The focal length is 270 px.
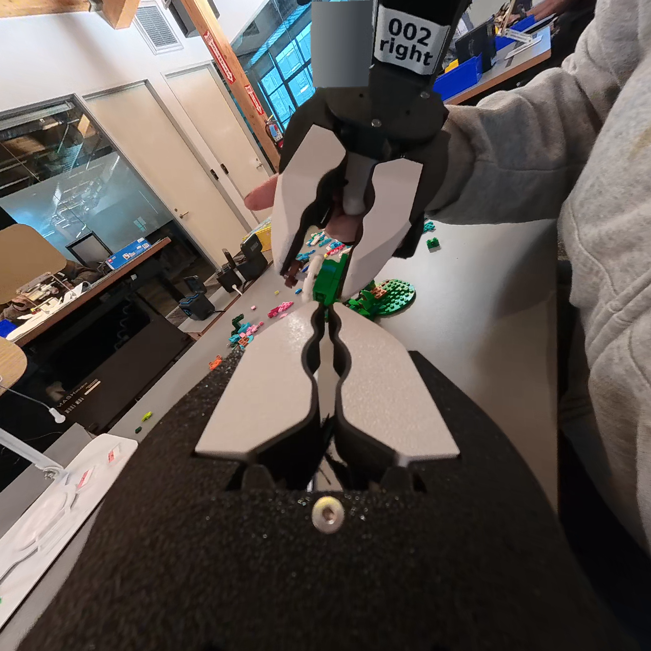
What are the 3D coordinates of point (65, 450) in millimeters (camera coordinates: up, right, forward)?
(-221, -462, 485)

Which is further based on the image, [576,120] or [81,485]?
[81,485]

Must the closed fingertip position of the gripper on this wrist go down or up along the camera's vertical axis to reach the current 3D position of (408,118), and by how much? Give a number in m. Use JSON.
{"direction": "up", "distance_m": 0.111}

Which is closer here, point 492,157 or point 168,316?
point 492,157

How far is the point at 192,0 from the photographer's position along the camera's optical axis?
2746 mm

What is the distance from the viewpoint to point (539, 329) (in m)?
0.223

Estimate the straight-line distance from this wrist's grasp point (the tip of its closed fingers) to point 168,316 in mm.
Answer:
3661

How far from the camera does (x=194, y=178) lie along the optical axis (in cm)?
408.0

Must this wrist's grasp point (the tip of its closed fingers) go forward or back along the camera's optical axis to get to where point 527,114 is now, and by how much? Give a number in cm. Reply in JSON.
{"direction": "forward", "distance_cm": 7.8}

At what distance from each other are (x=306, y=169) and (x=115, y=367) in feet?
2.038

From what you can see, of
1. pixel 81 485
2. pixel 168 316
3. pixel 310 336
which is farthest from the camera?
pixel 168 316

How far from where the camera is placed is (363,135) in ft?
0.531

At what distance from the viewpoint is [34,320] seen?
1395mm

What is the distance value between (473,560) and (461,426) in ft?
0.101

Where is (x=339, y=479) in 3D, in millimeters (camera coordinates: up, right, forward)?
(-119, 11, 211)

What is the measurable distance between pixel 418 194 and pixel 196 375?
17.16 inches

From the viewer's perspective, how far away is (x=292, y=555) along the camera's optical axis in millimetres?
45

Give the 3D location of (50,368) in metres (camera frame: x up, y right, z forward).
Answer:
(-0.226, -1.461, 1.452)

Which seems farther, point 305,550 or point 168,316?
point 168,316

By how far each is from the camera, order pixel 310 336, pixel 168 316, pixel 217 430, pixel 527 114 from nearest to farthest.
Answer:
pixel 217 430
pixel 310 336
pixel 527 114
pixel 168 316

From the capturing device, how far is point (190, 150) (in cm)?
405.7

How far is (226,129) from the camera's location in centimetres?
447.7

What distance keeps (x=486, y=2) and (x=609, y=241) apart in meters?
4.925

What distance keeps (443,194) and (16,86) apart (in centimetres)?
461.9

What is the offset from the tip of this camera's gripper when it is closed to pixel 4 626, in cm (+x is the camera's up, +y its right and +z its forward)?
(-29.6, -30.6, 11.7)

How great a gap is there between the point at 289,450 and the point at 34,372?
199.0 centimetres

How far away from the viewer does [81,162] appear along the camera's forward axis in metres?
3.157
